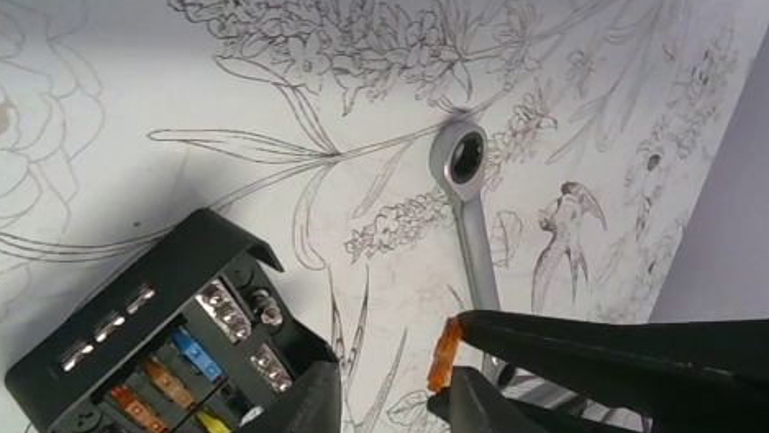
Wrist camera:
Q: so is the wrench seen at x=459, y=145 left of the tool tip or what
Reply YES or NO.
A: NO
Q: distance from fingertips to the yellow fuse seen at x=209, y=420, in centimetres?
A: roughly 10.7 cm
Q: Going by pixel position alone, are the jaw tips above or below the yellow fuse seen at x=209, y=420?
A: above
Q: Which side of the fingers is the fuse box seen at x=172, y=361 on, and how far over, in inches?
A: 2.7 in to the left
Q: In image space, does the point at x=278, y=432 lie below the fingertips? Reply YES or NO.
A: YES
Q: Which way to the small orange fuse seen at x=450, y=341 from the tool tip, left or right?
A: right
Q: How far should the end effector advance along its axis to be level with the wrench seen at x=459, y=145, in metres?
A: roughly 0.168 m
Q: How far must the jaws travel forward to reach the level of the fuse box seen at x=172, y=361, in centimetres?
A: roughly 3.8 cm
